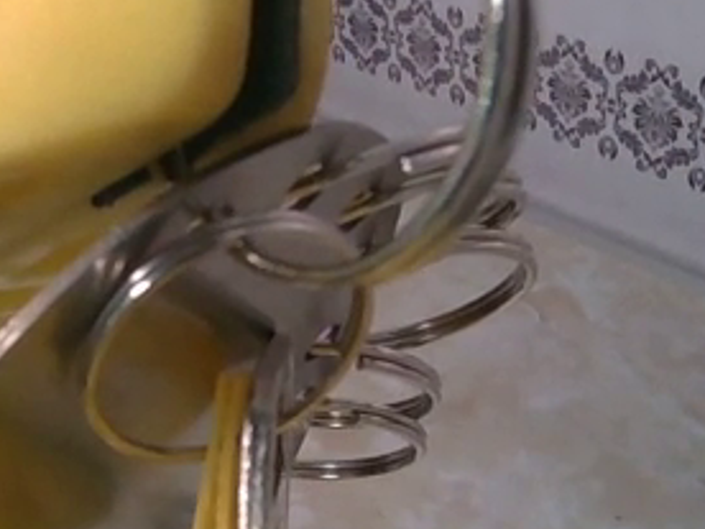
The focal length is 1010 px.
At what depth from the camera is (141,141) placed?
5.0 cm

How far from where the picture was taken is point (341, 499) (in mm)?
474

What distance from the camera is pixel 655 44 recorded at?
56.7cm

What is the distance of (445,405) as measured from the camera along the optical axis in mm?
520

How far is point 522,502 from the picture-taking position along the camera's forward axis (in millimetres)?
465

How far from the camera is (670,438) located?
489 mm

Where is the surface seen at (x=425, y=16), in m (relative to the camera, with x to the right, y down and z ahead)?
(0.047, -0.166, 0.688)

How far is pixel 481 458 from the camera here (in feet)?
1.599

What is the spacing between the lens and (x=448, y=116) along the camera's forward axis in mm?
713

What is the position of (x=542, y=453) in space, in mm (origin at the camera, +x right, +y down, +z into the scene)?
(89, 90, 487)

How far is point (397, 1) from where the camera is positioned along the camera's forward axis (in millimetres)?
701

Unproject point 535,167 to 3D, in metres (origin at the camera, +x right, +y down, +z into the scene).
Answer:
(0.118, -0.063, 0.676)
